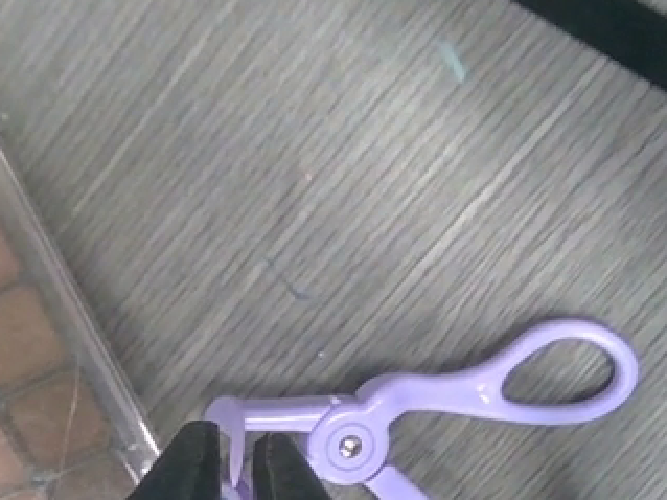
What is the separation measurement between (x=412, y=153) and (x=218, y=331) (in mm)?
58

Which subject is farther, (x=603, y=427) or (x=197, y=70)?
(x=603, y=427)

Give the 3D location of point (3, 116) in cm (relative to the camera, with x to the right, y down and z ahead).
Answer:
(-7.1, -2.8, 19.1)

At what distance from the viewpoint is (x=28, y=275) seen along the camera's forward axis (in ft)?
0.63

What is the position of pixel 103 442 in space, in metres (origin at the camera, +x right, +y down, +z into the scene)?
(-0.053, 0.044, 0.202)

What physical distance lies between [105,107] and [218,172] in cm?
2.8

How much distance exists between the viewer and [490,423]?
8.50 inches

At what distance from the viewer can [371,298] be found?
0.680 ft

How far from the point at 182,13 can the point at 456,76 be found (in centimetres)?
6.0

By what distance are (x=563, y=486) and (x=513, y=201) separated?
0.07 m

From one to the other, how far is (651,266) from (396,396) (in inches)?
2.60

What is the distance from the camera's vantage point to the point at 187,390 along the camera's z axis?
0.674 feet

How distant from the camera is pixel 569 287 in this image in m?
0.21

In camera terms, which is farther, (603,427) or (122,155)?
(603,427)

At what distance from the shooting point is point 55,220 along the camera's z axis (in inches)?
7.70

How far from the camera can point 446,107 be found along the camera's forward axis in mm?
203

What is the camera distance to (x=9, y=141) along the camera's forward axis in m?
0.19

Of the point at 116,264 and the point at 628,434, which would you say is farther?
the point at 628,434

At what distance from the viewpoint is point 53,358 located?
0.641ft

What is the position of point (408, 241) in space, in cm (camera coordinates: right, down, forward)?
(1.6, -0.1, 20.6)

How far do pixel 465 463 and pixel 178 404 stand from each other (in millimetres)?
70
